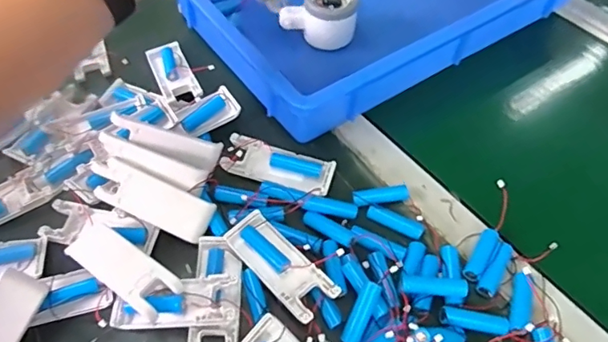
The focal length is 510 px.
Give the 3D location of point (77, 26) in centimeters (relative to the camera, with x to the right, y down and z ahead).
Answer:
(-14.5, -9.3, 31.4)

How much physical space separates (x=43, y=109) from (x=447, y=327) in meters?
0.442

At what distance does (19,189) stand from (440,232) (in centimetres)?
39.3

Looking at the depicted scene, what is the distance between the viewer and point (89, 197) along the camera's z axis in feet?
1.490

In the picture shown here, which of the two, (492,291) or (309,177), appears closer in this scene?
(492,291)

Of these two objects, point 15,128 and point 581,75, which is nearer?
point 15,128

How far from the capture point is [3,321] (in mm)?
368

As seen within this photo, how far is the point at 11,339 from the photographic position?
1.202 feet

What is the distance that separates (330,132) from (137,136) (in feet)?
0.623

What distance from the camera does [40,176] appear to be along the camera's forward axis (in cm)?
46.3

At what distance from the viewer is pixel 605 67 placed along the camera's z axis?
0.622 m

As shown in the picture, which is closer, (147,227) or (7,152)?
(147,227)

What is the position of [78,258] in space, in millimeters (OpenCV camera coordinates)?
(-189, 74, 406)

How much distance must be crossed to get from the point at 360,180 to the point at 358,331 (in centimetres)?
15.6

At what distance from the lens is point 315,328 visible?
383mm

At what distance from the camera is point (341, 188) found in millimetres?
485

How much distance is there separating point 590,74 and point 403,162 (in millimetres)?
280

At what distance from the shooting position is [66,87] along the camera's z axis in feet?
1.742

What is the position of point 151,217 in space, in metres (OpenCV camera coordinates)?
(-0.137, 0.041, 0.440)

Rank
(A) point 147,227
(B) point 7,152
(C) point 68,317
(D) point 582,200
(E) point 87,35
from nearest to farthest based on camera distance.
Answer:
(E) point 87,35, (C) point 68,317, (A) point 147,227, (B) point 7,152, (D) point 582,200

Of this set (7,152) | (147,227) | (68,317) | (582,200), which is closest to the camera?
(68,317)

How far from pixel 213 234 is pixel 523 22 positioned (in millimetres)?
425

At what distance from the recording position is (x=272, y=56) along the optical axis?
0.579 m
